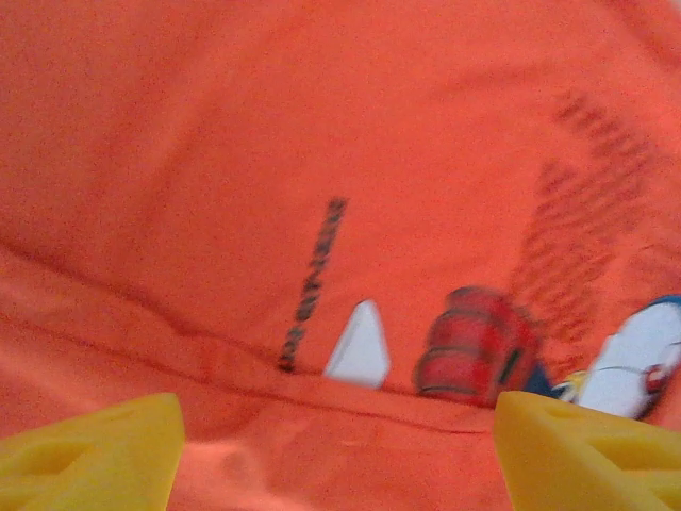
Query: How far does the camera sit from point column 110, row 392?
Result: 0.133 m.
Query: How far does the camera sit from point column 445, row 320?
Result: 0.184 m.
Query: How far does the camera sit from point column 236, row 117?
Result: 0.137 m.
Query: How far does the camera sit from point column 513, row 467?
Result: 0.085 m.
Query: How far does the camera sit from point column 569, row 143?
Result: 0.203 m.
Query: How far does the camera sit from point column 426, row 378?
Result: 0.184 m.
